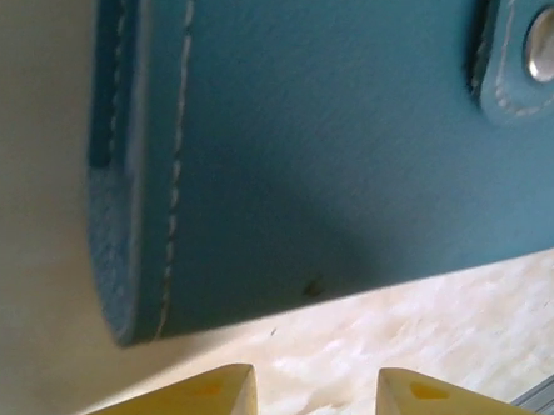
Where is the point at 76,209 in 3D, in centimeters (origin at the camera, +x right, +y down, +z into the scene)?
(-2.8, 0.0, 7.1)

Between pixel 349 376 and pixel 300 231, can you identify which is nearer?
pixel 300 231

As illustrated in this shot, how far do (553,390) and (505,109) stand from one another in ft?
0.90

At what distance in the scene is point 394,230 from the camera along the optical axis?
0.239 feet

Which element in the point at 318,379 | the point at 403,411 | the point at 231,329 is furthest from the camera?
the point at 318,379

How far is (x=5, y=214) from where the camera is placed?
6.7cm

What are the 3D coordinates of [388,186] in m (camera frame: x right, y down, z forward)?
(0.016, -0.003, 0.068)

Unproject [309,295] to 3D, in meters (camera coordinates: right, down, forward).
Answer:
(0.005, 0.012, 0.069)

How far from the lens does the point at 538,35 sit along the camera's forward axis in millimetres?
64

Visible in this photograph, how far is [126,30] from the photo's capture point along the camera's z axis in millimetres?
48

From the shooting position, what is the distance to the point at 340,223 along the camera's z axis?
66 mm

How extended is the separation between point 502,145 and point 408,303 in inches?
2.65

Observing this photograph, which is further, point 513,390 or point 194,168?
point 513,390

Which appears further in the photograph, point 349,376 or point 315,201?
point 349,376

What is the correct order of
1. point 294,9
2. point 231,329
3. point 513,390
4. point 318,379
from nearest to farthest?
point 294,9, point 231,329, point 318,379, point 513,390

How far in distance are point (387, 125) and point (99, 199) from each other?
0.124 feet

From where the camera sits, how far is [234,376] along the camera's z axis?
8.3 centimetres

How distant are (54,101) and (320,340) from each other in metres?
0.08

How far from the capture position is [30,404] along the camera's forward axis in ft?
0.28

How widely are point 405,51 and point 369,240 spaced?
0.088ft

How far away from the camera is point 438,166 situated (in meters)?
0.07

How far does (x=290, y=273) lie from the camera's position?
6.5 cm
